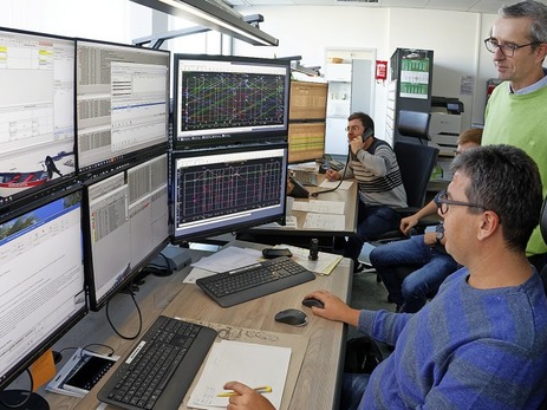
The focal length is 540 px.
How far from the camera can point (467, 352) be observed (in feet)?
3.57

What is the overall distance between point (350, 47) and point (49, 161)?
26.4 feet

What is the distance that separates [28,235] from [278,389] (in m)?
0.64

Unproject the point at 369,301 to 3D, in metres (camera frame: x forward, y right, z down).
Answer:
(3.63, 0.63, 0.64)

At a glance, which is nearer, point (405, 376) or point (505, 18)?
point (405, 376)

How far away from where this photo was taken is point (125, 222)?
1.48 m

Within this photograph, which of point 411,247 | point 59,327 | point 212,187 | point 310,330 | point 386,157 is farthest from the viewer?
point 386,157

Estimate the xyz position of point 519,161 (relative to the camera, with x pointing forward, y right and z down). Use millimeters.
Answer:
(1248, 544, -97)

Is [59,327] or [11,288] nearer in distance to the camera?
[11,288]

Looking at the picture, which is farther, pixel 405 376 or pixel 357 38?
pixel 357 38

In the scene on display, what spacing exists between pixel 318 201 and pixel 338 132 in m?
5.96

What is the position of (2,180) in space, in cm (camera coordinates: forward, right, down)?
(99, -51, -5)

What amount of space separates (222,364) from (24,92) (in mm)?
755

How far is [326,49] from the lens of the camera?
8642 millimetres

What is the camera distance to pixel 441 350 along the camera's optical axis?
1.16 metres

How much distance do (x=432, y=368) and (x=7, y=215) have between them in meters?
0.91

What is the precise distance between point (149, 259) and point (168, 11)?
2.54 ft

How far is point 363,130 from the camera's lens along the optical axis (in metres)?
3.87

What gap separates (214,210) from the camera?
75.1 inches

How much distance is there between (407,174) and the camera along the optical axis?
4.00 meters

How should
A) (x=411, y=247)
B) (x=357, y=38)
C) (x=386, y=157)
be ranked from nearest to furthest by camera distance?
1. (x=411, y=247)
2. (x=386, y=157)
3. (x=357, y=38)

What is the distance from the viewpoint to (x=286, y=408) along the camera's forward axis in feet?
3.88

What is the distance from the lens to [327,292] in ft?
5.56
